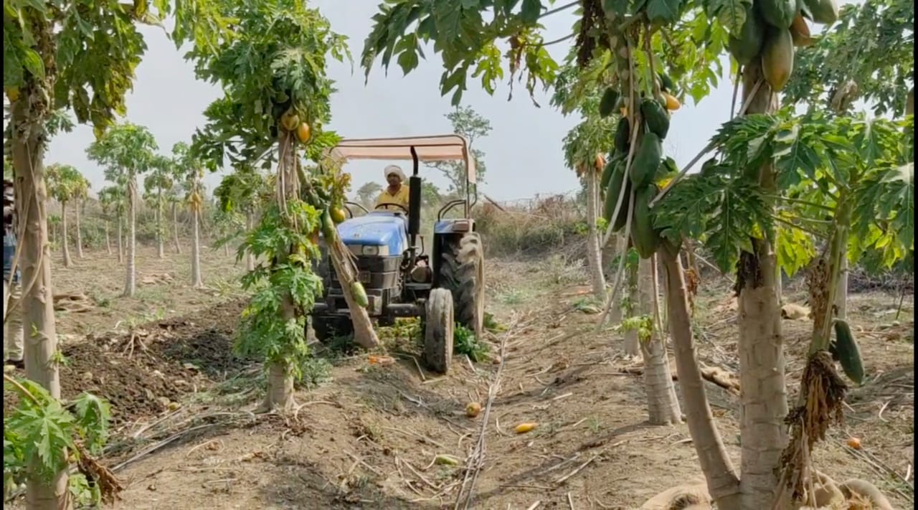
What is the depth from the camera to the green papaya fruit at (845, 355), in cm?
238.3
